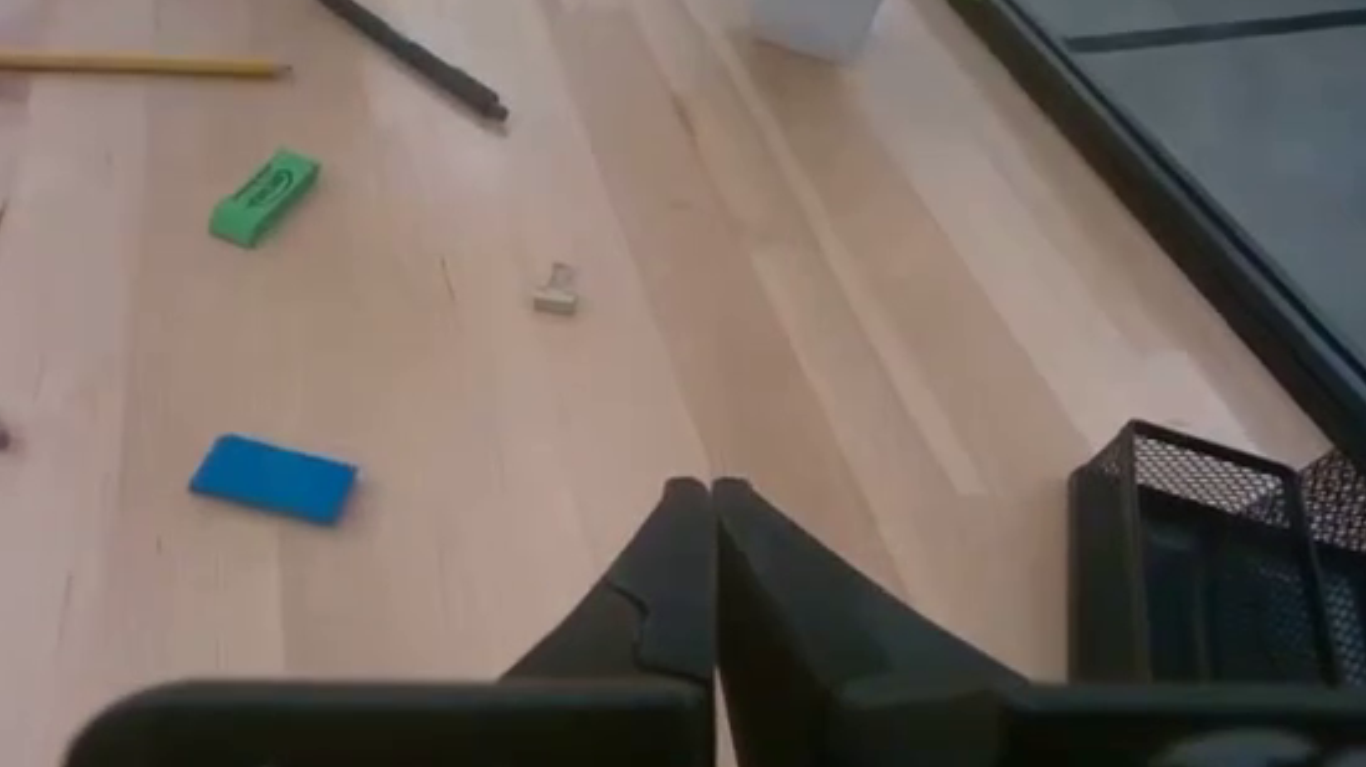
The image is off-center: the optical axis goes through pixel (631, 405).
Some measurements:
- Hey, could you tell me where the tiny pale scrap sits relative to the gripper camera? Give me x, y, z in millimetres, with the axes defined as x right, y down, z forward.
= [-27, -41, 313]
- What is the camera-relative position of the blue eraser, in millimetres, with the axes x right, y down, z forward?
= [-111, 25, 253]
